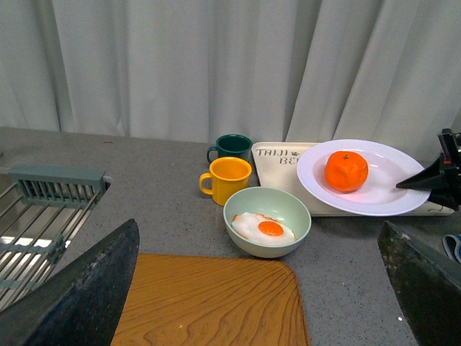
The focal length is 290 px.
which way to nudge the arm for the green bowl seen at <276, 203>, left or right right
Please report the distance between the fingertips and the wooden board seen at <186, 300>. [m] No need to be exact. 0.31 metres
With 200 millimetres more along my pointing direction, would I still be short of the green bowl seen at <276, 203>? yep
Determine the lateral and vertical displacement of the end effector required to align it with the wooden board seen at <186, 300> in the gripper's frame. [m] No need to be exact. left by 0.07 metres, down by 0.25 metres
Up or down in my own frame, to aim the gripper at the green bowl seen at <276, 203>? down
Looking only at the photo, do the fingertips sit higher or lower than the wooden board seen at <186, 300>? higher
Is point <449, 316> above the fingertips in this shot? nope
